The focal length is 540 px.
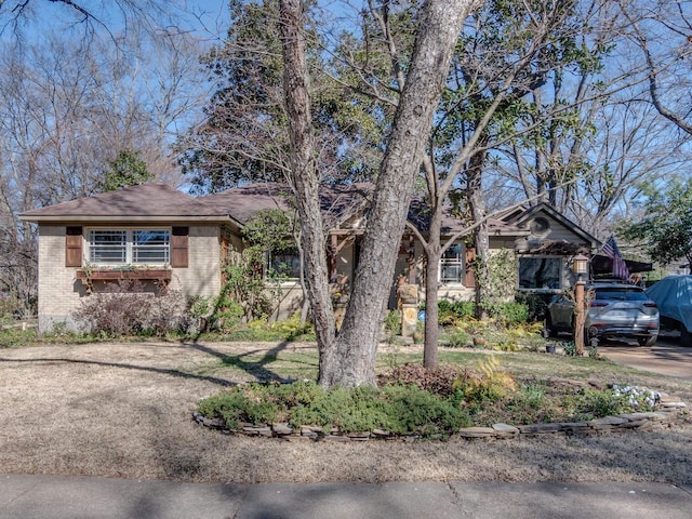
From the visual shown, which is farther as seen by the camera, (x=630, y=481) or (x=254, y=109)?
(x=254, y=109)

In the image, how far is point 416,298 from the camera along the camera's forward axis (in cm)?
1288

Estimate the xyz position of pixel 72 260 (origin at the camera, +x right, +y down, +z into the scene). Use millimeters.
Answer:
(-6786, 13, 13328)

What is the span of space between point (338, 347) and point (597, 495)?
2803 mm

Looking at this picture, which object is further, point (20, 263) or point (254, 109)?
point (20, 263)

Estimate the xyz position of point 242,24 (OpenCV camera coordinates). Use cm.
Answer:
(-189, -430, 981)

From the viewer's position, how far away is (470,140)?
786 centimetres

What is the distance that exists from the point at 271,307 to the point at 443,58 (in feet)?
34.6

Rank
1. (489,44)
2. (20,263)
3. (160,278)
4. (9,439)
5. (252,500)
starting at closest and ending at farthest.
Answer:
1. (252,500)
2. (9,439)
3. (489,44)
4. (160,278)
5. (20,263)

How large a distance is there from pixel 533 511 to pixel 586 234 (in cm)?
1611

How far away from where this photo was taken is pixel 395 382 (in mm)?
6480

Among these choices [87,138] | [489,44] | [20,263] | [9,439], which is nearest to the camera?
[9,439]

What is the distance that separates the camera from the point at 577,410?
5.77 meters

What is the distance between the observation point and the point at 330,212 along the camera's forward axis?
49.4 feet

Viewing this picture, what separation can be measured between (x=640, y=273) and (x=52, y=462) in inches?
1241

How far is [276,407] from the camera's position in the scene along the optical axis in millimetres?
5359

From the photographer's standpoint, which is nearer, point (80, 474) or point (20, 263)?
point (80, 474)

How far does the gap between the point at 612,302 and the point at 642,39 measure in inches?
227

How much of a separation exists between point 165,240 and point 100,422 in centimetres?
854

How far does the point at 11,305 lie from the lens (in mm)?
16406

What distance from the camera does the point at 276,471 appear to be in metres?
4.29

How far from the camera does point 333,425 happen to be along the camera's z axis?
500 cm

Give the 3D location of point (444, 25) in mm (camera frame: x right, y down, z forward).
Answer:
(1081, -2558, 5859)
